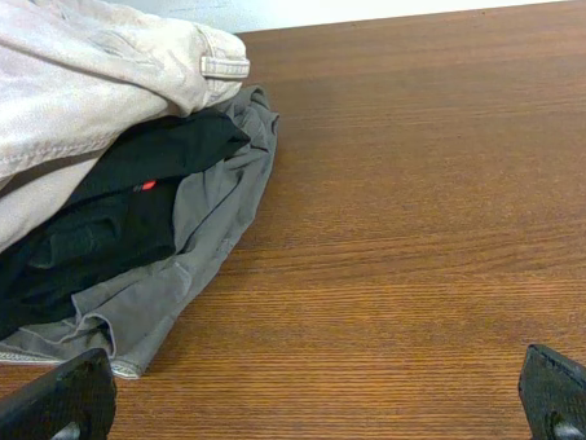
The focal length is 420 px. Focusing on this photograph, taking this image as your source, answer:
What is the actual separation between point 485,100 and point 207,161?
0.890 ft

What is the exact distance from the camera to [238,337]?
0.841ft

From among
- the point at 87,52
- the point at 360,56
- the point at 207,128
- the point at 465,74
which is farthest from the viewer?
the point at 360,56

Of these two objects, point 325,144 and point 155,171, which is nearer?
point 155,171

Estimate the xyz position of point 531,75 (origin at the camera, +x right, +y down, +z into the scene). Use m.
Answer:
(0.240, -0.146, 0.405)

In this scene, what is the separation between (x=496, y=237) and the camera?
27.6 cm

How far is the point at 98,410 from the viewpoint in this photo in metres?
0.09

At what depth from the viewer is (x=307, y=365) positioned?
23.7 cm

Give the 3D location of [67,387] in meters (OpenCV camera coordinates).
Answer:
(-0.042, 0.031, 0.081)

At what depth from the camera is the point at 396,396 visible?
21.7 centimetres

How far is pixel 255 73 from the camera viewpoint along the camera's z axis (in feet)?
1.60

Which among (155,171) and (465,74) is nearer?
(155,171)

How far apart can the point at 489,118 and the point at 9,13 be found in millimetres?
349

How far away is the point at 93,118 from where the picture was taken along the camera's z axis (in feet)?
0.64

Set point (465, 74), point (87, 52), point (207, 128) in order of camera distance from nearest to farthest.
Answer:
point (87, 52) < point (207, 128) < point (465, 74)

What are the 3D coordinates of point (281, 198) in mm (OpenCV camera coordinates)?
(-8, -17, 335)

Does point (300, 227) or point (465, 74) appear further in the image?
point (465, 74)

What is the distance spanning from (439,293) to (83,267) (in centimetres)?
20.5

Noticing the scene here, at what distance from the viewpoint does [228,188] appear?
11.76 inches

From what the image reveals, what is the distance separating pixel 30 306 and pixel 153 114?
0.401ft

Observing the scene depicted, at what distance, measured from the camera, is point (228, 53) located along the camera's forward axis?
0.965 ft

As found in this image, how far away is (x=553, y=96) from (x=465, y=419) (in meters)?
0.32
